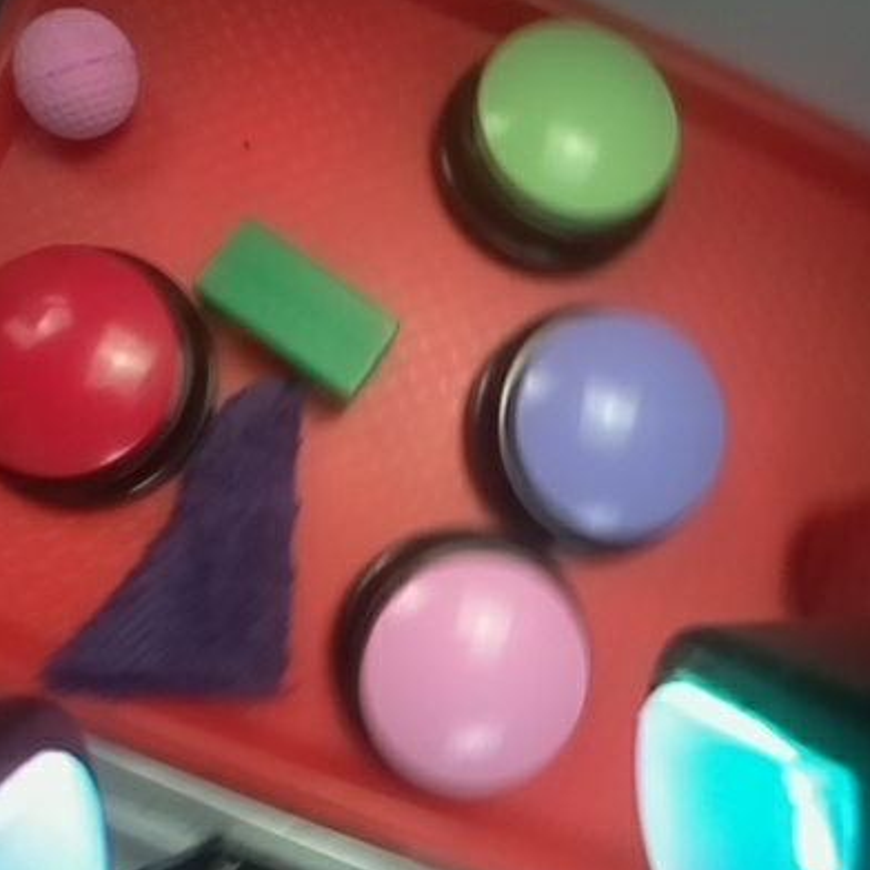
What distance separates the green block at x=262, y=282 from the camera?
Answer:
Its depth is about 22.4 centimeters.
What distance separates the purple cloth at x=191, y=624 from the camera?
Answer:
Its depth is about 23.1 centimeters.
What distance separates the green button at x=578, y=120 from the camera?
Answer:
Its depth is about 23.5 centimeters.
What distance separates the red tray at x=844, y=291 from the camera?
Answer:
Its depth is about 27.7 centimeters.
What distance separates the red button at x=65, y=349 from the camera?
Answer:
Its depth is about 21.2 centimeters.
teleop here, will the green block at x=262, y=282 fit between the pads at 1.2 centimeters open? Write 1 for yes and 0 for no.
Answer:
0
